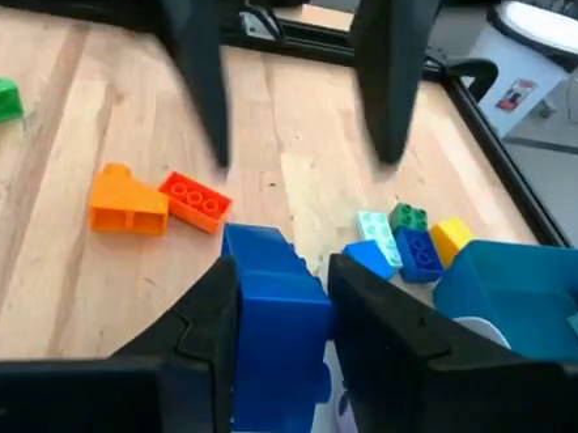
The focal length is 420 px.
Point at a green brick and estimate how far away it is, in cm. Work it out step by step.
Pixel: (409, 217)
Endpoints: (390, 217), (426, 217)
Size in pixels = 426 − 390 = 36 px
Real size ≈ 3.7 cm
Depth = focal length × real size / size in pixels = 420 × 3.7 / 36 = 43.2 cm
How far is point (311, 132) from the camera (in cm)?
51.5
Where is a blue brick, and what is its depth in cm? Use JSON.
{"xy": [424, 270], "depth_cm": 39.2}
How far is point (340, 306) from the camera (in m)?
0.088
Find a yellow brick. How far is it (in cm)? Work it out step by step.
Pixel: (453, 236)
Endpoints: (437, 250), (464, 223)
Size in pixels = √((464 − 437)² + (250 − 223)²) = 38 px
Real size ≈ 3.9 cm
Depth = focal length × real size / size in pixels = 420 × 3.9 / 38 = 43.1 cm
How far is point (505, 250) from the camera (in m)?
0.373
